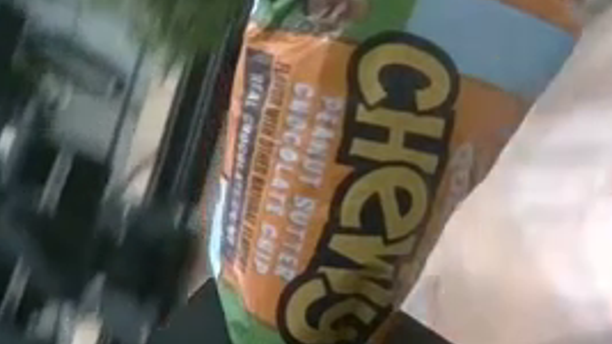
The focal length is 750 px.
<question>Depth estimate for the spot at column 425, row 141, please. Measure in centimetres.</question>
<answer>7.4</answer>
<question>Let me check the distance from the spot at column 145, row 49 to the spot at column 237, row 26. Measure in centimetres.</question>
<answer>6.8</answer>
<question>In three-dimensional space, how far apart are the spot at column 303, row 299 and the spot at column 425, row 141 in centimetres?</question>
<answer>2.0</answer>
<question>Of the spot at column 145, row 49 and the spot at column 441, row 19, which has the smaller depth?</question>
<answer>spot at column 441, row 19</answer>
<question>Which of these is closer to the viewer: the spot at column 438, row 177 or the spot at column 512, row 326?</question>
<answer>spot at column 438, row 177</answer>
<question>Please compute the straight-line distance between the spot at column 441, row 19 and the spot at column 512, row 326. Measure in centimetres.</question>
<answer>34.8</answer>
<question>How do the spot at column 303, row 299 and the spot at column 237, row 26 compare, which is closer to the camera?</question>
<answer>spot at column 303, row 299</answer>
